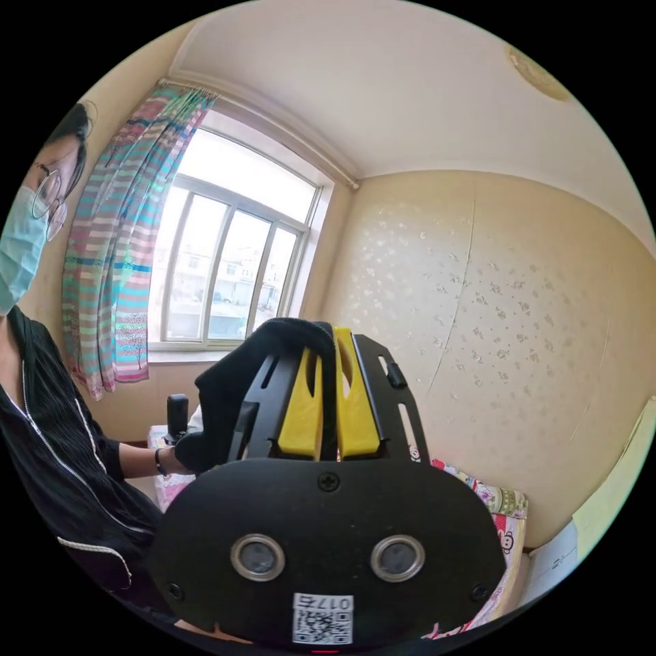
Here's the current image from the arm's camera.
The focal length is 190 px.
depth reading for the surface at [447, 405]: 4.4 ft
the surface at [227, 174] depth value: 4.1 ft
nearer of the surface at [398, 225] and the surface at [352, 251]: The surface at [398, 225]
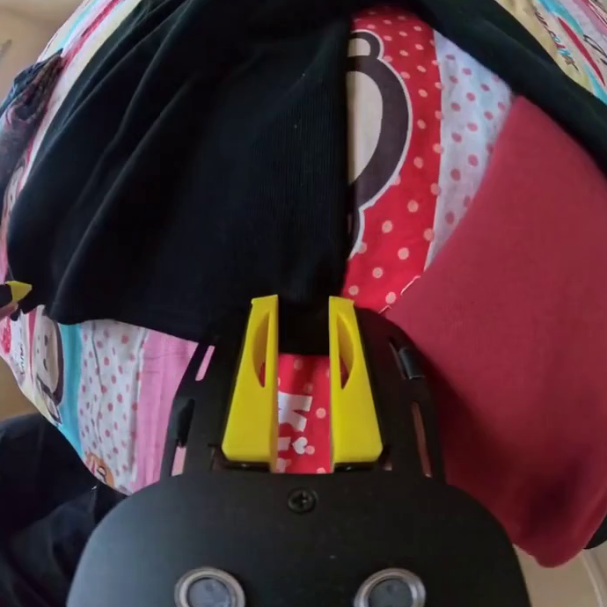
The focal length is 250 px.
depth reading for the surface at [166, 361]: 0.6 ft
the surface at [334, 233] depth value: 0.5 ft
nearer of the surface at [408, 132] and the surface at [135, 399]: The surface at [408, 132]
